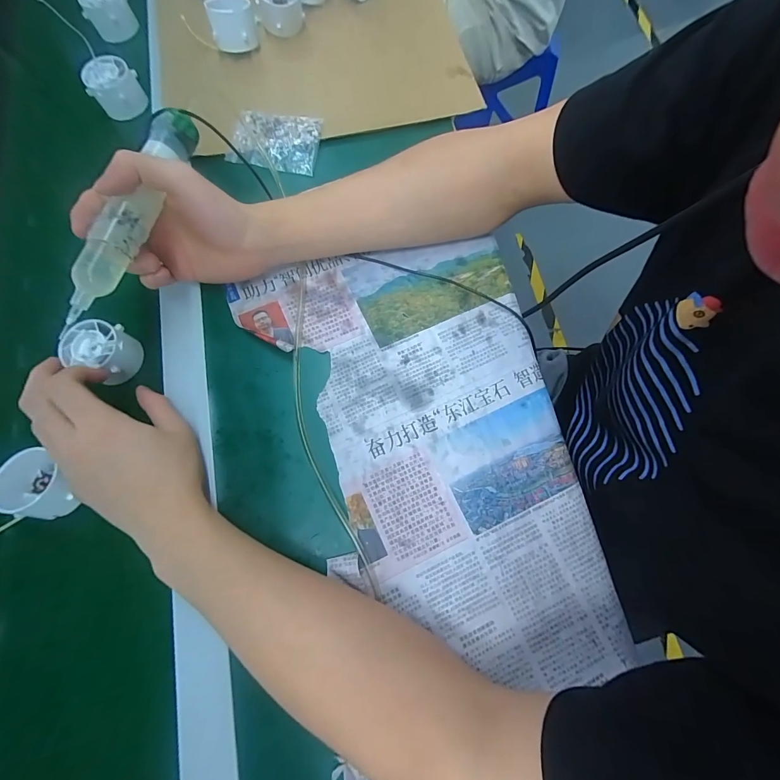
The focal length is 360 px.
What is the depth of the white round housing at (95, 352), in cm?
33.0
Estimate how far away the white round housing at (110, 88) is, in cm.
42.2
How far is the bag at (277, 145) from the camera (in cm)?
40.3
